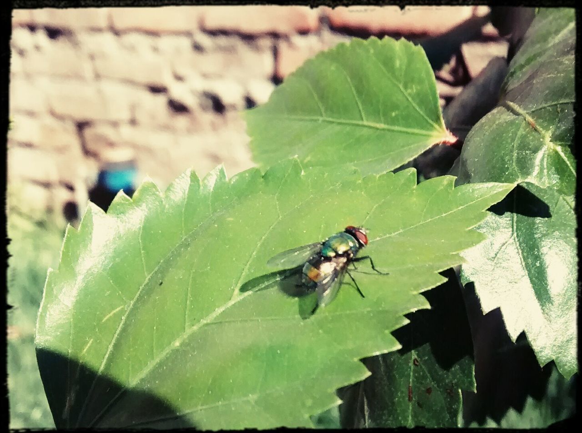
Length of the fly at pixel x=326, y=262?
1.1 cm
